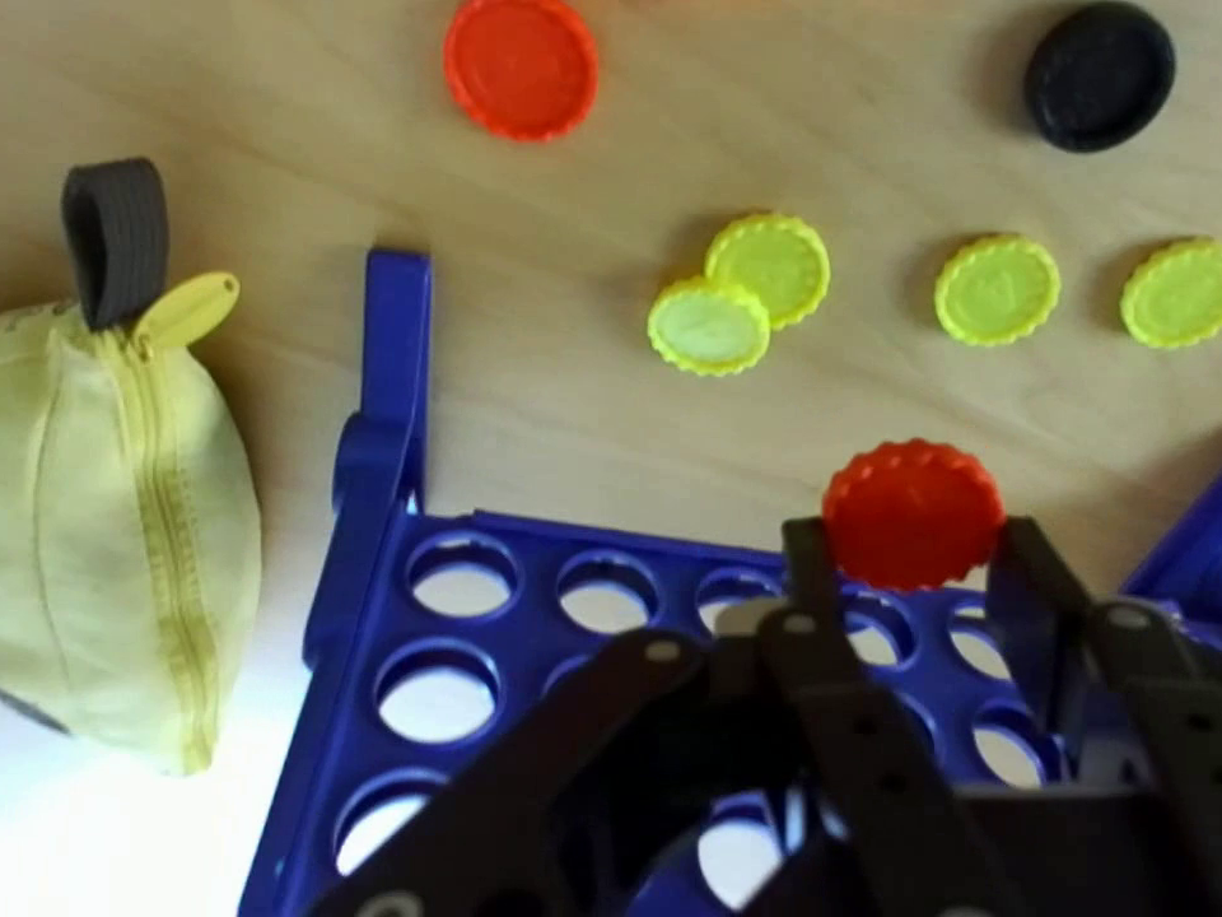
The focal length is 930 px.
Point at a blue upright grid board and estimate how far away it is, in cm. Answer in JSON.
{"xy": [365, 547], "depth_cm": 22.7}
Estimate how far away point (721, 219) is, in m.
0.234
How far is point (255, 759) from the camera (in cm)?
41.7
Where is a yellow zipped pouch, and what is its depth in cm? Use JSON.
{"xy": [91, 536], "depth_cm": 24.8}
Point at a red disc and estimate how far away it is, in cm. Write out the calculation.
Position in the image: (914, 515)
Edge pixels: (825, 530), (1001, 500)
Span in pixels = √((1001 − 825)² + (530 − 500)²) = 179 px
Actual span ≈ 3.1 cm
Distance from the camera = focal length × actual span ÷ span in pixels = 930 × 3.1 ÷ 179 = 16.1 cm
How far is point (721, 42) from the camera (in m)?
0.204
